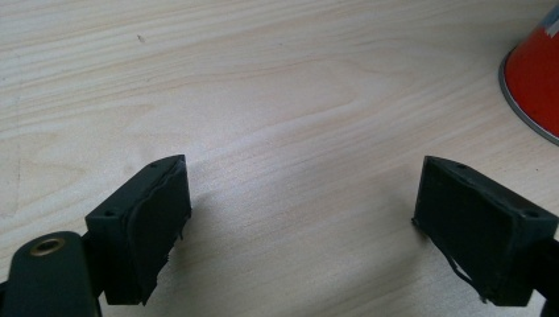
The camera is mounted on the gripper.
From the lens, point (481, 46) is about 14.4 centimeters away.
In this image, point (508, 25) is behind point (298, 233) by roughly 5.1 centimeters.
By my estimate, point (228, 37) is 14.6 centimeters from the camera.
The direct distance between point (119, 105) and point (297, 152) works out to 8.2 centimeters.
